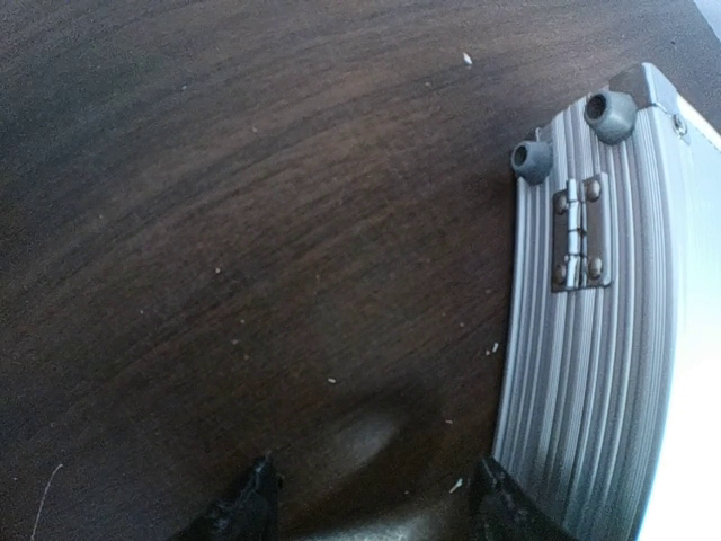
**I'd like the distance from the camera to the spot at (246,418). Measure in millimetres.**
The distance from the camera to the spot at (246,418) is 96 mm.

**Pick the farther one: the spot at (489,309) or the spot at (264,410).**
Comparing the spot at (489,309) with the spot at (264,410), the object at greater depth is the spot at (489,309).

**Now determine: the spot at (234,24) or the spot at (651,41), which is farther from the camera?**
Between the spot at (234,24) and the spot at (651,41), the object deeper in the scene is the spot at (651,41).

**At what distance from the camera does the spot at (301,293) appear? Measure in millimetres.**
The spot at (301,293) lies at roughly 104 mm from the camera.

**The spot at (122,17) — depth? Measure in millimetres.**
Seen from the camera, the spot at (122,17) lies at a depth of 95 mm.

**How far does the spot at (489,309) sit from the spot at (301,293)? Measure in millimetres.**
The spot at (301,293) and the spot at (489,309) are 61 mm apart.

